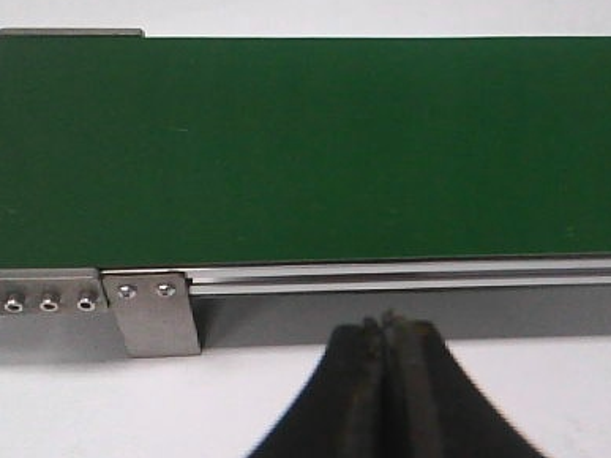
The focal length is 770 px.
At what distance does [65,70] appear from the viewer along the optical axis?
404 millimetres

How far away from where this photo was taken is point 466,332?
1.273 feet

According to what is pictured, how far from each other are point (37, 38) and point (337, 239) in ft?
0.665

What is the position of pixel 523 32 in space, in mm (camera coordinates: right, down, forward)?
(153, -138, 530)

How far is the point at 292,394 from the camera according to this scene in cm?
37.0

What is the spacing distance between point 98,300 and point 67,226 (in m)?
0.035

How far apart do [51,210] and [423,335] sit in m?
0.269

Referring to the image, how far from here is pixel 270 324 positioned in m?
0.392

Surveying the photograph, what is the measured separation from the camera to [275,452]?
0.082 meters

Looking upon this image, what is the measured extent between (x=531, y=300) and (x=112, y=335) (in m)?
0.211

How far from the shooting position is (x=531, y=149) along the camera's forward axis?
367 millimetres

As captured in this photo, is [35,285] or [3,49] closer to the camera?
[35,285]

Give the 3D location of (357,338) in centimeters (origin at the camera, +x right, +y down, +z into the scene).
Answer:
(0.8, 1.6, 11.3)

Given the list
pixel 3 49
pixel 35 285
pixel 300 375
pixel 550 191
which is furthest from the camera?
pixel 3 49

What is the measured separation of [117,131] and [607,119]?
0.792ft

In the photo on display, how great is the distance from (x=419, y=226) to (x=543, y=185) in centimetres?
6.5

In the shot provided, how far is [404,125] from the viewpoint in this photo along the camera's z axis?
37.9 cm

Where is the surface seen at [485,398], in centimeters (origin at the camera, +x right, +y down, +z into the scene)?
(2.1, 2.0, 9.1)

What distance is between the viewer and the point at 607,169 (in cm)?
35.8

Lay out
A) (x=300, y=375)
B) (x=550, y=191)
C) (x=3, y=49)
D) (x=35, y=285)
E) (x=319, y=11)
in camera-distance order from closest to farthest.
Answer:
(x=35, y=285), (x=550, y=191), (x=300, y=375), (x=3, y=49), (x=319, y=11)

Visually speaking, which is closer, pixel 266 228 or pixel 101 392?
pixel 266 228

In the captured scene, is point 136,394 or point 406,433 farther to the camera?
point 136,394

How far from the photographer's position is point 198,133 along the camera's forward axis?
0.377m
